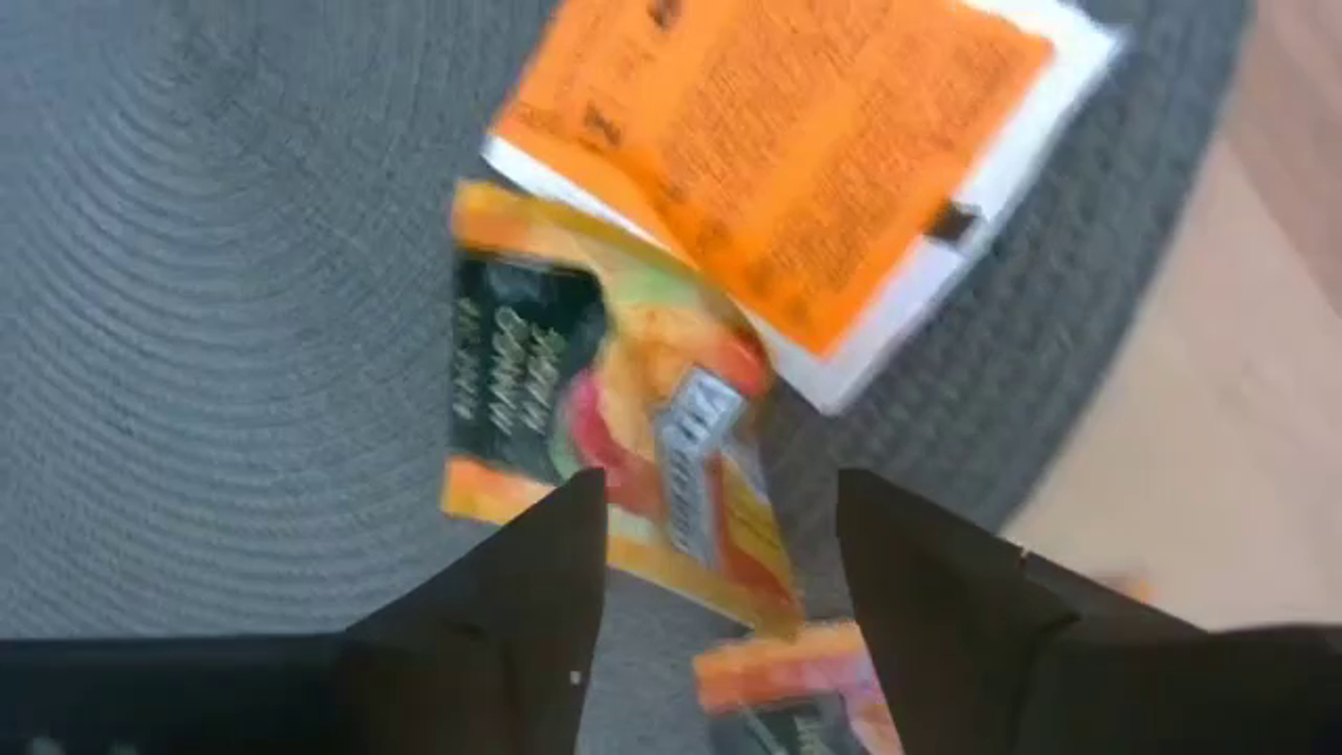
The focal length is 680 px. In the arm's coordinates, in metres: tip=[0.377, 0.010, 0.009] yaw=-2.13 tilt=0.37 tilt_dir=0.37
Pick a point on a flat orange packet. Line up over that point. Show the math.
Flat orange packet: at (808, 147)
Going straight down, the gripper lands at: (729, 496)
Offset right in the image ≈ 0.009 m
Offset up in the image ≈ 0.055 m
Image right, in the arm's axes = (cos(yaw), sin(yaw)) = (cos(-2.13), sin(-2.13)) = (-0.531, -0.848)
Image up, in the arm's axes = (-sin(yaw), cos(yaw)) = (0.848, -0.531)
Move = offset right × image right + offset up × image up = 0.009 × (-0.531, -0.848) + 0.055 × (0.848, -0.531) = (0.042, -0.037) m
New position = tip + move = (0.377, 0.010) + (0.042, -0.037) = (0.419, -0.027) m
Length of the move = √(0.042² + (-0.037)²) = 0.056 m
Lined up to begin with (within 0.02 m)? 0.056 ≥ 0.02, so no
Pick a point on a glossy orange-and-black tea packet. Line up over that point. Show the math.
Glossy orange-and-black tea packet: at (598, 428)
Going straight down, the gripper lands at: (729, 496)
Offset right in the image ≈ -0.026 m
Offset up in the image ≈ 0.009 m
Image right, in the arm's axes = (cos(yaw), sin(yaw)) = (cos(-2.13), sin(-2.13)) = (-0.531, -0.848)
Image up, in the arm's axes = (-sin(yaw), cos(yaw)) = (0.848, -0.531)
Move = offset right × image right + offset up × image up = -0.026 × (-0.531, -0.848) + 0.009 × (0.848, -0.531) = (0.021, 0.017) m
New position = tip + move = (0.377, 0.010) + (0.021, 0.017) = (0.398, 0.027) m
Length of the move = √(0.021² + 0.017²) = 0.027 m
Lined up to begin with (within 0.02 m)? 0.027 ≥ 0.02, so no
